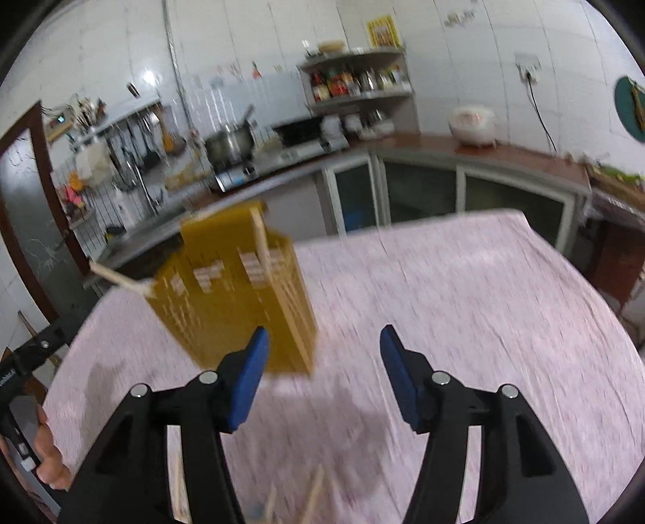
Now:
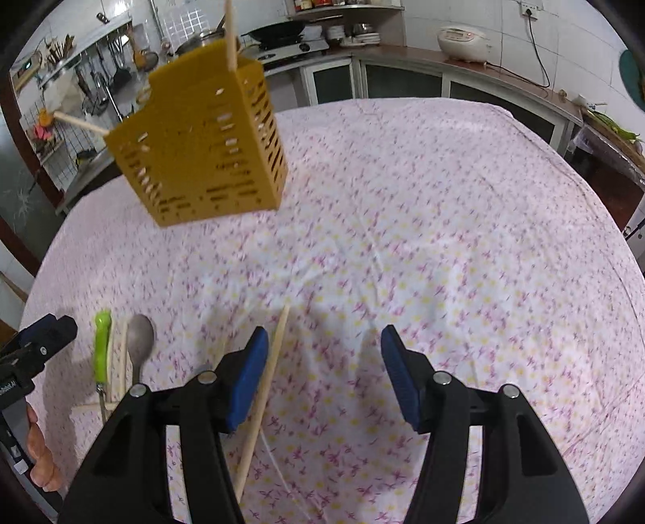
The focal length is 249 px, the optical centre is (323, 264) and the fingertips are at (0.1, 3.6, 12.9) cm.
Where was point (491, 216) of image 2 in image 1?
[497, 376]
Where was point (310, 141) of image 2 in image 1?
[337, 295]
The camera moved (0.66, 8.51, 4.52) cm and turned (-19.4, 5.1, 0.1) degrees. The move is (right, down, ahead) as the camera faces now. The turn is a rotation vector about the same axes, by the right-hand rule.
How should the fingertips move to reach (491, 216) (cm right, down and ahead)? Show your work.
In image 1: (497, 376)
Lens distortion: too large to triangulate
Depth ≈ 18.3 cm
Right of the camera ≈ 15.1 cm
Down from the camera ≈ -4.3 cm
Offset = (right, down, depth) − fingertips = (15.1, -4.3, 18.3) − (0.1, 3.6, 12.9) = (15.0, -7.9, 5.4) cm
If I closed now, would that point be between the fingertips? no
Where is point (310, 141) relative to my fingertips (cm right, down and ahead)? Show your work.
In image 1: (337, 295)
Lens distortion: too large to triangulate
Depth ≈ 29.1 cm
Right of the camera ≈ -1.6 cm
Down from the camera ≈ -15.9 cm
Offset = (right, down, depth) − fingertips = (-1.6, -15.9, 29.1) − (0.1, 3.6, 12.9) = (-1.7, -19.5, 16.2) cm
If I closed now, would that point be between the fingertips? no
